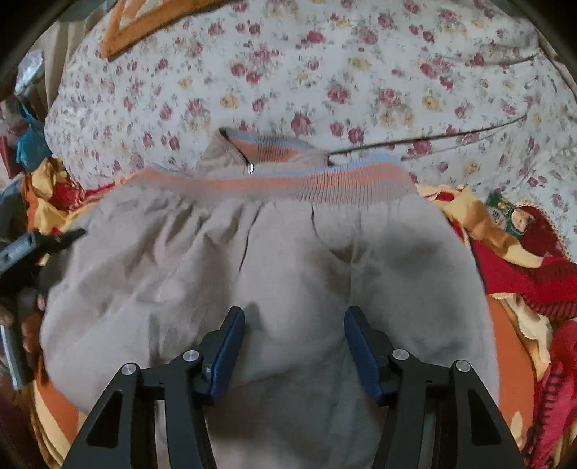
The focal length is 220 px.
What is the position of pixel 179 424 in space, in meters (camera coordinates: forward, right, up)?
(0.043, -0.031, -0.047)

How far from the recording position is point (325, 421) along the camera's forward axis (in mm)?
78

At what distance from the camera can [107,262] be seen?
0.445 ft

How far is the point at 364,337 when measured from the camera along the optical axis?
86 millimetres

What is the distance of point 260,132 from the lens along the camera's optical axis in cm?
24.6

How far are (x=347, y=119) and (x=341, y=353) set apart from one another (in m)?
0.245

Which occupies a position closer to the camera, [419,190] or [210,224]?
[210,224]

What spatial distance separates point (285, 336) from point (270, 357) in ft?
0.043

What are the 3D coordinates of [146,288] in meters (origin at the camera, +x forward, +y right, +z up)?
(0.124, -0.095, -0.022)

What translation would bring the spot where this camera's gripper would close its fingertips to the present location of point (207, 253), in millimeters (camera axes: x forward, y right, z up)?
(15, -57, 38)

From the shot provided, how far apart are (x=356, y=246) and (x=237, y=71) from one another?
0.281 meters

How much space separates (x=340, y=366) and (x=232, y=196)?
0.553 ft

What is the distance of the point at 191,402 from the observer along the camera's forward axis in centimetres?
5.2

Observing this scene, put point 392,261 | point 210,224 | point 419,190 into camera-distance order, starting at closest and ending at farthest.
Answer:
point 392,261 < point 210,224 < point 419,190

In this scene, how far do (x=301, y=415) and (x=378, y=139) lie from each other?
10.57 inches

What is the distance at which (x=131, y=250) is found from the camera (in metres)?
0.146

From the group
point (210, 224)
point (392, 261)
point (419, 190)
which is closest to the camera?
point (392, 261)

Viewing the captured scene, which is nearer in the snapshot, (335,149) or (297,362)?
(297,362)

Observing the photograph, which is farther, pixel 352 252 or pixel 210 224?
pixel 210 224

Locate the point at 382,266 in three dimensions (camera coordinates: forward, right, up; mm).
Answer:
(126, 55, -6)

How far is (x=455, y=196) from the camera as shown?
204mm

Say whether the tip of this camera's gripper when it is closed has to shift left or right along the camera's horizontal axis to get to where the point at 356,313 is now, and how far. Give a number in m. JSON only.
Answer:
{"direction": "right", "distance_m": 0.031}

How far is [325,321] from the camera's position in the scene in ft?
0.366

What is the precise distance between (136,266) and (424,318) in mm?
193

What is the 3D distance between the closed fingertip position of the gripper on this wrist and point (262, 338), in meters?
0.027

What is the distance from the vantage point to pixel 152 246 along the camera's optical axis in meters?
0.153

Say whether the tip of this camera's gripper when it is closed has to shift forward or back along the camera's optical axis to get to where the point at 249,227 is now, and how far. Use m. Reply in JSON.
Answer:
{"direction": "forward", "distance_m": 0.039}
